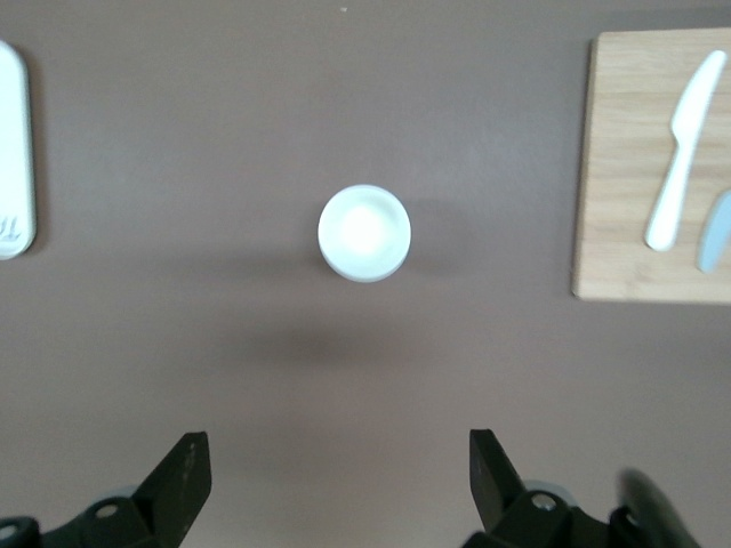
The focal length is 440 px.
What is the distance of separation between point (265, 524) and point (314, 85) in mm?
482

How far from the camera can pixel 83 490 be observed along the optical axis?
52.0 centimetres

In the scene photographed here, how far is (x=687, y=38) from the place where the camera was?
37.6cm

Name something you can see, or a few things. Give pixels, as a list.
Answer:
- cup [363, 233]

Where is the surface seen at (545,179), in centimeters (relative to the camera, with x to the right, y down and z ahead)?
(16.9, -9.2, 42.0)

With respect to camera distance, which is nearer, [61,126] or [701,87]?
[701,87]

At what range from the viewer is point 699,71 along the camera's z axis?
37.7 centimetres

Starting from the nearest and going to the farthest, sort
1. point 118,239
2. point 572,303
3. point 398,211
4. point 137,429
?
point 398,211 < point 572,303 < point 118,239 < point 137,429

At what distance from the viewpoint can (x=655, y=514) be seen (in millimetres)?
93

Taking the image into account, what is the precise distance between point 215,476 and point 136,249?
269mm

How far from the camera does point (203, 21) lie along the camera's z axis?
42.7 cm

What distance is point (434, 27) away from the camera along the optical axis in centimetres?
40.9

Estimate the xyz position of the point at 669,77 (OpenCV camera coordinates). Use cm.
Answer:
(26.3, -17.3, 38.1)

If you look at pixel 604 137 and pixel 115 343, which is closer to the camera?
pixel 604 137

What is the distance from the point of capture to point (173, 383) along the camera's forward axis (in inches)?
19.21

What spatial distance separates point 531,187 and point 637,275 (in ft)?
0.42

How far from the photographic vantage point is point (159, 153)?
17.75 inches

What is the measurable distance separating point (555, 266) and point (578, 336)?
0.07m
